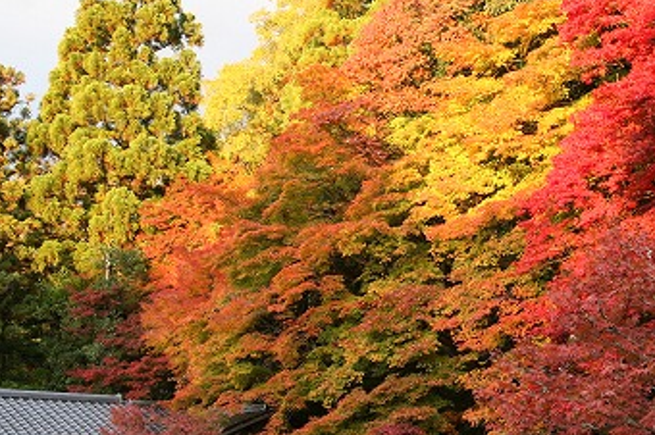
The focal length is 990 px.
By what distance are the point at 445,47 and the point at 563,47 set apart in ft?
8.34

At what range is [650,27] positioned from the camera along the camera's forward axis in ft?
41.6

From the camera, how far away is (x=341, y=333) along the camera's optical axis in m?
16.7

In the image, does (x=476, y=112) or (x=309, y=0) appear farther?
(x=309, y=0)

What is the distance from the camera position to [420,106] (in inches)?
680

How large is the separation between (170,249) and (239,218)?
22.3ft

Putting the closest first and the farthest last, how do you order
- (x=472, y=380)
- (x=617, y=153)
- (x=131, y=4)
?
(x=617, y=153), (x=472, y=380), (x=131, y=4)

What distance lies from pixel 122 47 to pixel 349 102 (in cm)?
1393

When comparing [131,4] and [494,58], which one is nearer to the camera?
[494,58]

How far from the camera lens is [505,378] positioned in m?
12.1

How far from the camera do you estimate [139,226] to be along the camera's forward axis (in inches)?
1063

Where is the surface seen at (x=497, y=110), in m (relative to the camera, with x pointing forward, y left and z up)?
(14.76, -2.57, 1.61)

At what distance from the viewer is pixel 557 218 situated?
14.0 metres

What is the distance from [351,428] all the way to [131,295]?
10698 mm

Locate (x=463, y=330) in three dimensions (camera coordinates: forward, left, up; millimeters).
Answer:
(14510, -2007, -1667)

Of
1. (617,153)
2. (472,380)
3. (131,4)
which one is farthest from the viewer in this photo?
(131,4)

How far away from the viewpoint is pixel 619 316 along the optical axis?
1004 centimetres

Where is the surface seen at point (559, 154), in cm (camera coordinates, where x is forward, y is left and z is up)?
(1309, -312, 84)

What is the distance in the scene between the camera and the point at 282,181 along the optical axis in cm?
1792

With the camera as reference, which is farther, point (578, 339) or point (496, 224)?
point (496, 224)

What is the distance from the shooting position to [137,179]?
27.8m

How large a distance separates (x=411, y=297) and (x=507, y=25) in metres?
4.56

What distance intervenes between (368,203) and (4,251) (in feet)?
46.4
